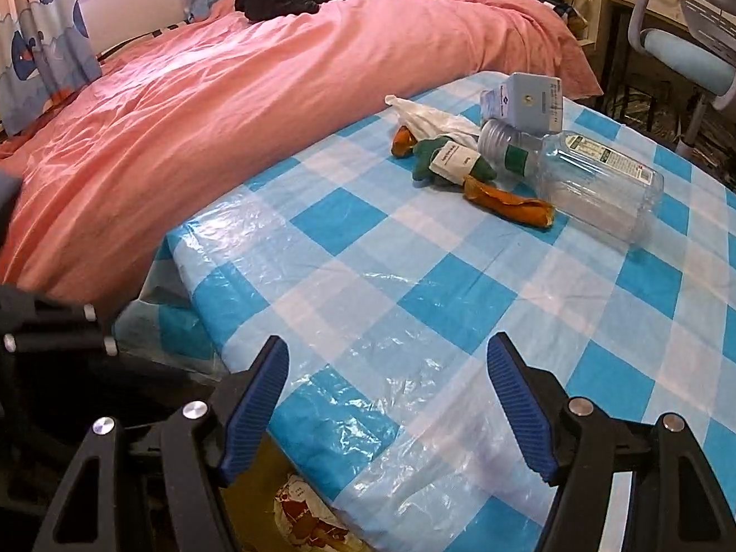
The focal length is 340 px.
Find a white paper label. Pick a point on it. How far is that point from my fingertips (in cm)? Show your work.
Where the fingertips would meet: at (390, 349), depth ≈ 12.9 cm
White paper label: at (454, 160), depth ≈ 26.8 cm
Forward = object depth − fingertip depth = 26.8 − 12.9 = 13.9 cm
Right of the fingertips ≈ 5.3 cm
Down from the fingertips ≈ -11.3 cm
Distance = √(forward² + right² + down²) = √(13.9² + 5.3² + (-11.3)²) = 18.7 cm
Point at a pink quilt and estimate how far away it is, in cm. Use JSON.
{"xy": [197, 110], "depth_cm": 30.9}
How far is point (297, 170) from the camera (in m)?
0.31
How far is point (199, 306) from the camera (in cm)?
21.3
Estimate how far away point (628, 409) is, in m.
0.15
